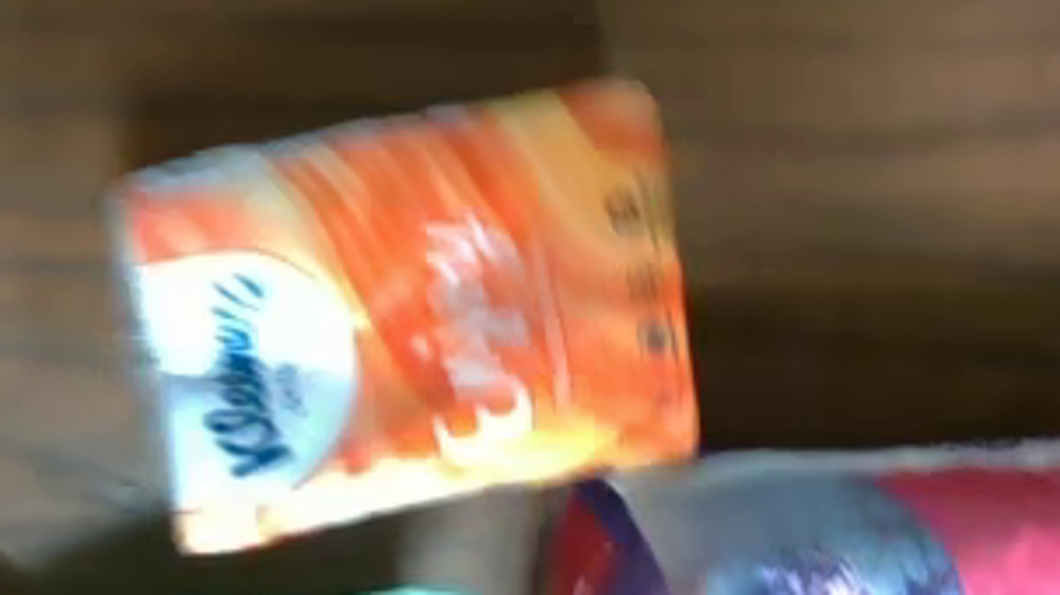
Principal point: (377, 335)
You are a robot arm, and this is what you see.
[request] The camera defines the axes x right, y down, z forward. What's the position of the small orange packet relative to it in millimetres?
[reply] [4, -8, 144]
